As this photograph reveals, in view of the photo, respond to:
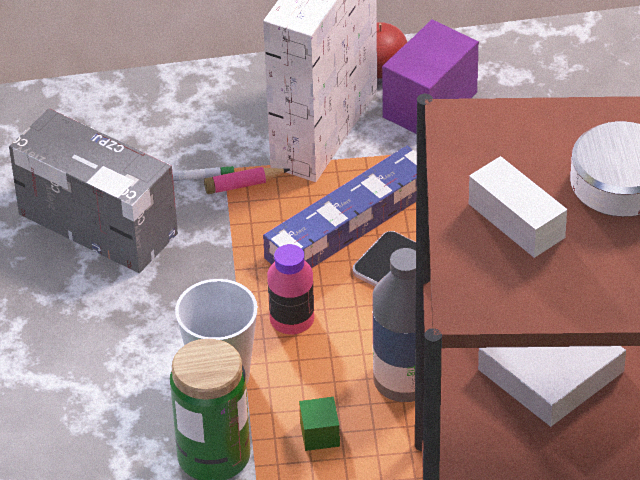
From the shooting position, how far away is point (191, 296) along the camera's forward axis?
2663 mm

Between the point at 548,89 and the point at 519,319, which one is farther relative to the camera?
the point at 548,89

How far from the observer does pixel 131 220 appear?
2.756m

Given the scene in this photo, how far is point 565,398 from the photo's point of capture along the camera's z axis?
2.331 m

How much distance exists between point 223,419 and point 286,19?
45.7cm

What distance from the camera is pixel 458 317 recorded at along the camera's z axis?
2.127 metres

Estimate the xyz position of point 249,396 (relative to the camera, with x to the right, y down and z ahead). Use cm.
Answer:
(-7.1, 15.8, 269.4)

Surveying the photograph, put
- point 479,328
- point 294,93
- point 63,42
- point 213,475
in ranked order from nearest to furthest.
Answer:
point 479,328 → point 213,475 → point 294,93 → point 63,42

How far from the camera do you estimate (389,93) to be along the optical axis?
9.620 feet

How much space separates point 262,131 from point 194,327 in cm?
34.7

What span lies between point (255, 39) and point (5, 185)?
0.467 metres

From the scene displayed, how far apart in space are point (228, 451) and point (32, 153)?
16.50 inches

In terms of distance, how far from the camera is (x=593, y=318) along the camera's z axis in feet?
6.965

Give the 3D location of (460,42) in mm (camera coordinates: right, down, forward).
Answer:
(155, -217, 2933)

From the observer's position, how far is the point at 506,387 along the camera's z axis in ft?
7.762

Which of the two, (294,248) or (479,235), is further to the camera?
(294,248)

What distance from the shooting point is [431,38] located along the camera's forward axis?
2.938 metres

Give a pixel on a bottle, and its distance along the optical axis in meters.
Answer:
(395, 328), 2.605 meters
